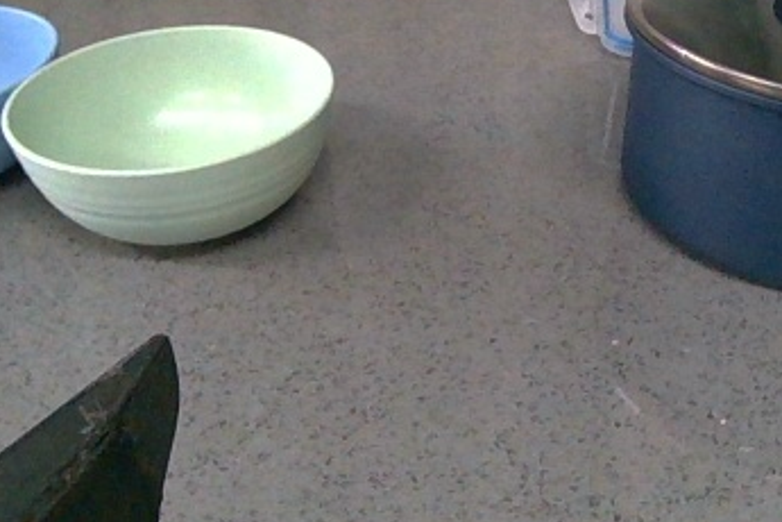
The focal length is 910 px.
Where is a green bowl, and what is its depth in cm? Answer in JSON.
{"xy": [168, 137], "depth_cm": 44.0}
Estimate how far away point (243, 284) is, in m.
0.361
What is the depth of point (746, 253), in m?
0.355
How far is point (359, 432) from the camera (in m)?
0.295
